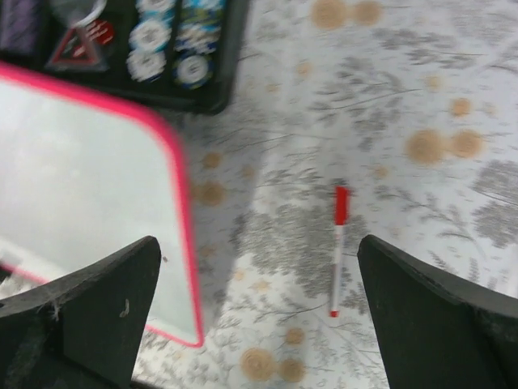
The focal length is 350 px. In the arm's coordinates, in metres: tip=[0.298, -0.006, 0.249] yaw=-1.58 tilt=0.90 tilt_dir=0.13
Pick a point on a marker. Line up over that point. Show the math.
Marker: at (341, 192)
Spot straight below the gripper: (297, 217)
Offset right in the image ≈ 0.049 m
Offset up in the image ≈ 0.026 m
Image right, in the arm's axes = (cos(yaw), sin(yaw)) = (cos(-1.58), sin(-1.58)) = (-0.009, -1.000)
Image up, in the arm's axes = (-sin(yaw), cos(yaw)) = (1.000, -0.009)
Move = offset right × image right + offset up × image up = 0.049 × (-0.009, -1.000) + 0.026 × (1.000, -0.009) = (0.026, -0.049) m
Goal = tip + move = (0.298, -0.006) + (0.026, -0.049) = (0.324, -0.055) m
Length of the move = √(0.026² + (-0.049)²) = 0.055 m
Lined up already (within 0.02 m)? 0.055 ≥ 0.02, so no
